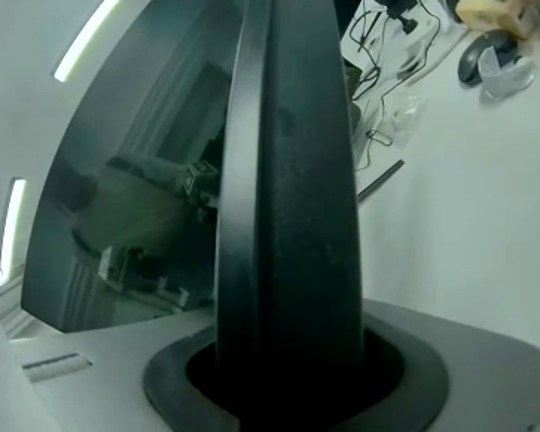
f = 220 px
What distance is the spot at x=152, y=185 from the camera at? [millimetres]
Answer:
It's roughly 293 millimetres from the lens.
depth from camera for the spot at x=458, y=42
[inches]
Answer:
Close to 9.0 inches.
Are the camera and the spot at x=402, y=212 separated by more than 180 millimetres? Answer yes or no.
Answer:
Yes
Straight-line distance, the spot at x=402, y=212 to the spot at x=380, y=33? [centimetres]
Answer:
66.6 centimetres or so.
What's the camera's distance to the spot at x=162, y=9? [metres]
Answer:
It's roughly 0.247 metres from the lens.
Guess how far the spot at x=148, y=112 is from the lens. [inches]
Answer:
10.9 inches.
